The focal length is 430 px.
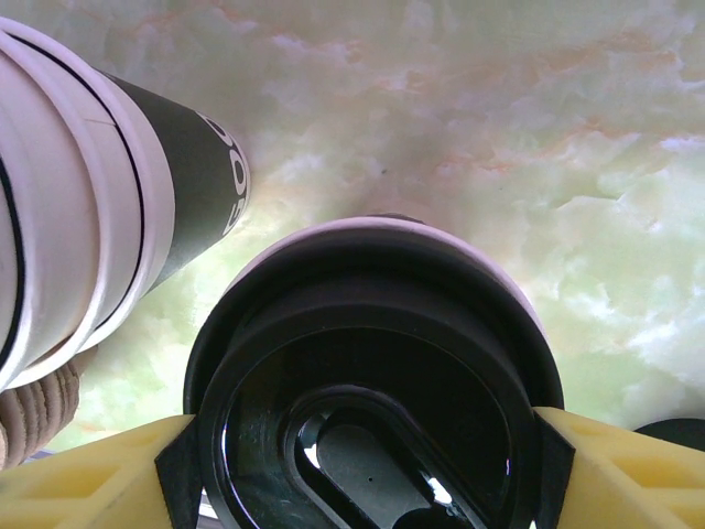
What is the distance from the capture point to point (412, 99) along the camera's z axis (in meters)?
0.193

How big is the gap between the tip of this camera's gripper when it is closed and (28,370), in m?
0.080

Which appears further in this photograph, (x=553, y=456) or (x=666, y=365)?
(x=666, y=365)

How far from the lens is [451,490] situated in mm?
85

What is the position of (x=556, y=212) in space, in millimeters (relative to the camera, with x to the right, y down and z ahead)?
(93, -25, 197)

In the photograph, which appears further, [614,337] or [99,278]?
[614,337]

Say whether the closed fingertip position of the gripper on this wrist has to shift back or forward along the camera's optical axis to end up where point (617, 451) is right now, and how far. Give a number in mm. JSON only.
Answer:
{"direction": "back", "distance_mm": 23}

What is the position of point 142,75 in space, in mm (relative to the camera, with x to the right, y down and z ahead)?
(-103, -91, 205)

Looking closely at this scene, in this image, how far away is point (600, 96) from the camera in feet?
0.601

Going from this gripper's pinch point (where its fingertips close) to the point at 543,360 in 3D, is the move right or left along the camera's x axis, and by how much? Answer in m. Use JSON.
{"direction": "right", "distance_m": 0.038}

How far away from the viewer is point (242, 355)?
0.265 feet

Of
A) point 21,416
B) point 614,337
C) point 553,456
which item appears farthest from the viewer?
point 614,337

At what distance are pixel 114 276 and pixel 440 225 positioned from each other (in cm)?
14.5

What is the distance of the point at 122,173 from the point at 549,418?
105 mm

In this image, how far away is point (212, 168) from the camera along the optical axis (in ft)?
0.507

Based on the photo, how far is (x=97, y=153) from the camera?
8.8 centimetres

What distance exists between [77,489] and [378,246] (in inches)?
2.63

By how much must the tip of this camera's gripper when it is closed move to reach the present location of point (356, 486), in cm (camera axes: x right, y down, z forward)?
(-0.2, 0.9, -0.5)

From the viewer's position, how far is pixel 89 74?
0.099 m

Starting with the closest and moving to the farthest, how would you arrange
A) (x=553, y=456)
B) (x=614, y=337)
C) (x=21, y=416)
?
(x=553, y=456) < (x=21, y=416) < (x=614, y=337)

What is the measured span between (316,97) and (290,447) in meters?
0.159

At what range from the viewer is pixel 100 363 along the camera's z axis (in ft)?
0.813

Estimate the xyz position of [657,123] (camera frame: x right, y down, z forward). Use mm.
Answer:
(130, -61, 183)

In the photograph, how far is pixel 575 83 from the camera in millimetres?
183

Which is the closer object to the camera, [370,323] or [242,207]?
[370,323]

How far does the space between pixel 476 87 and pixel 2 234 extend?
179 mm

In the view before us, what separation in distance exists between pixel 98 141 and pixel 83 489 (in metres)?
0.068
